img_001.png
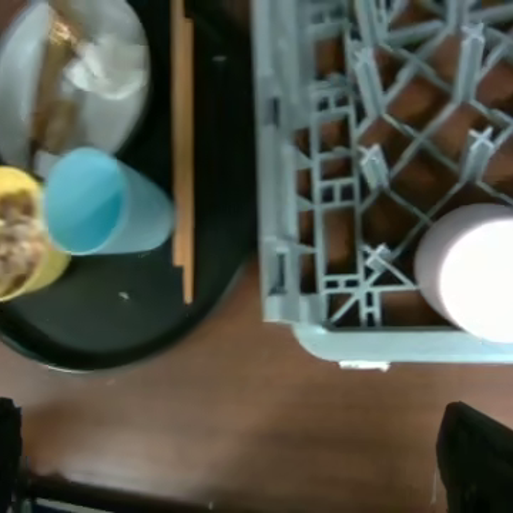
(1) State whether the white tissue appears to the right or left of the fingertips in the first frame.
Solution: Left.
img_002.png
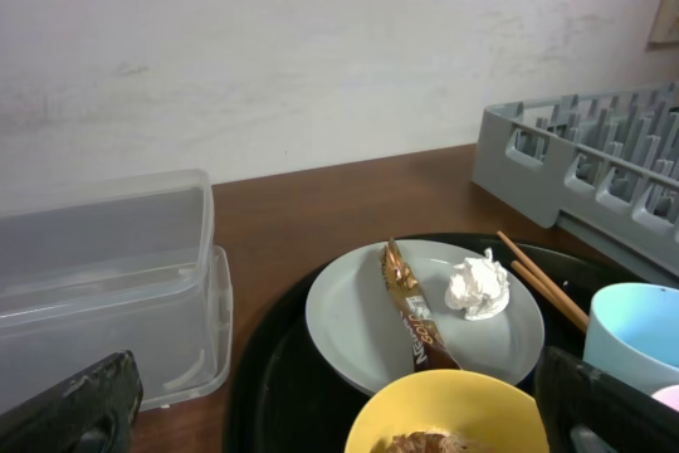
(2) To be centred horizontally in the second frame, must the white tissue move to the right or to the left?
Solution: Left.
